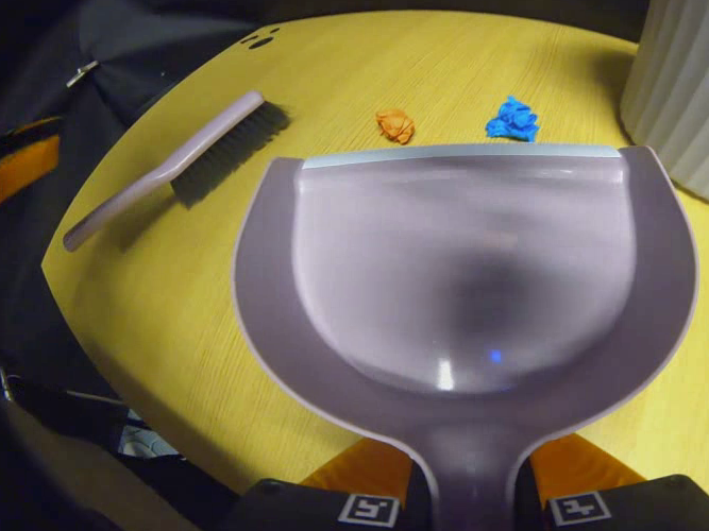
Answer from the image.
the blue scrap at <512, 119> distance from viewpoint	9.2 inches
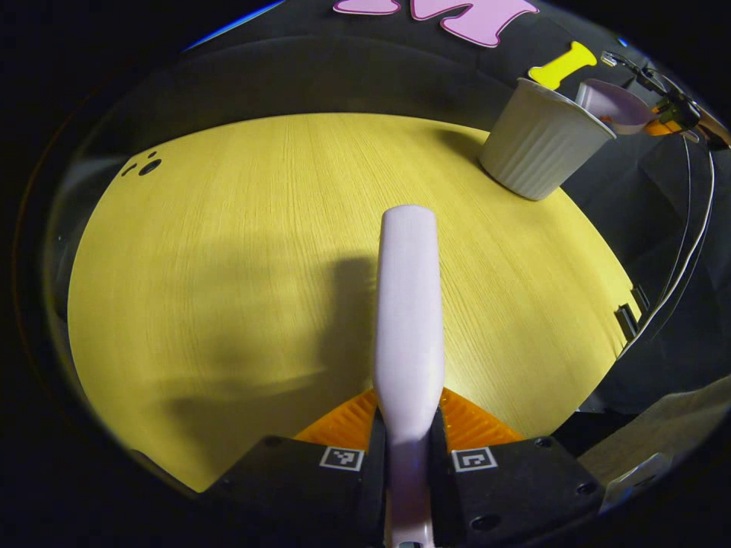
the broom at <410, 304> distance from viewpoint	4.5 inches
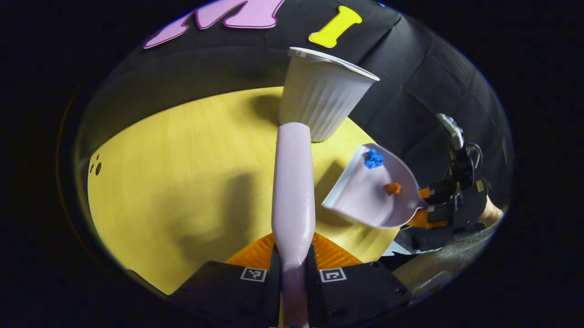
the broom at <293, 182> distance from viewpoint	4.6 inches
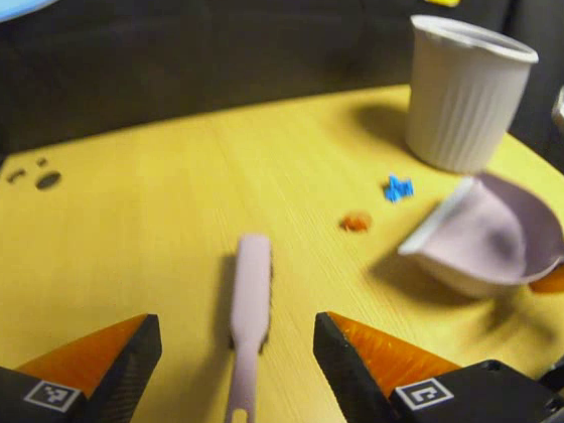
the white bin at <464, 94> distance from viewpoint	13.5 inches
